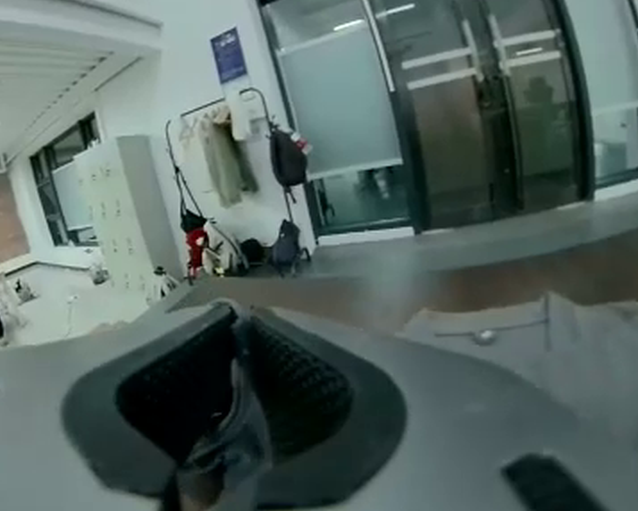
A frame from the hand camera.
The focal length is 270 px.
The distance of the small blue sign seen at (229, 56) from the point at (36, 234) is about 628 cm.
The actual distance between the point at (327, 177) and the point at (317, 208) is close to 32 cm.
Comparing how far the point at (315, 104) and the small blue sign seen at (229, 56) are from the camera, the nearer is the small blue sign seen at (229, 56).
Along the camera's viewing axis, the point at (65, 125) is 273 cm out.
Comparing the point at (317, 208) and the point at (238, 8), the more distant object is the point at (317, 208).
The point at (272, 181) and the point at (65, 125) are 390 cm apart.
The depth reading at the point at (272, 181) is 222 cm.
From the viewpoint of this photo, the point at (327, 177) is 252 cm away.
